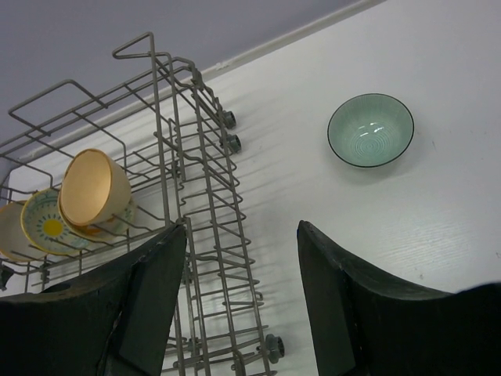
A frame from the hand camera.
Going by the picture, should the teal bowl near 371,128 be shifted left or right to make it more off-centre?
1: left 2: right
2
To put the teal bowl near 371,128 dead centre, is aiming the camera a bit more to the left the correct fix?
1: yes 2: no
2
